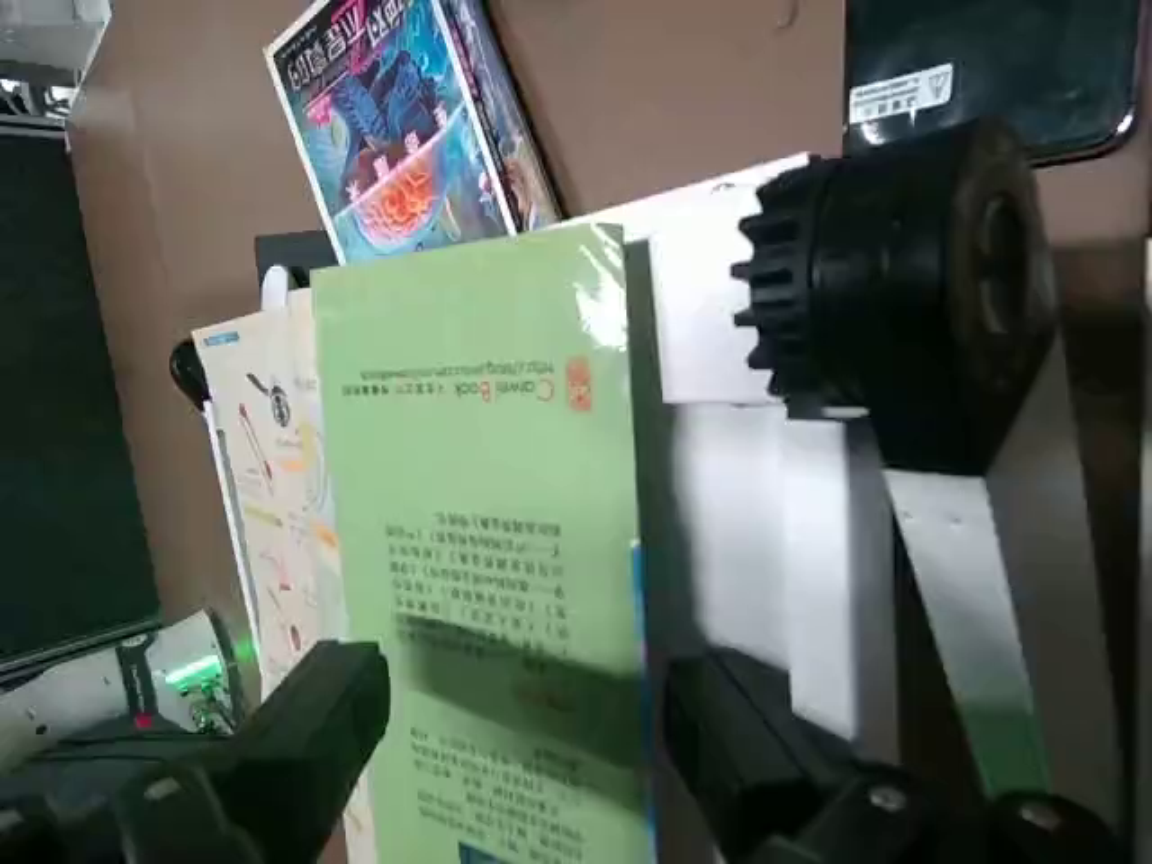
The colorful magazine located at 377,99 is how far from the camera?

16.1 inches

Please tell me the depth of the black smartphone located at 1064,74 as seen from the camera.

6.9 inches

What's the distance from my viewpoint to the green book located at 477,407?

6.0 inches

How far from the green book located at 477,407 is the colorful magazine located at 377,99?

13.2 inches

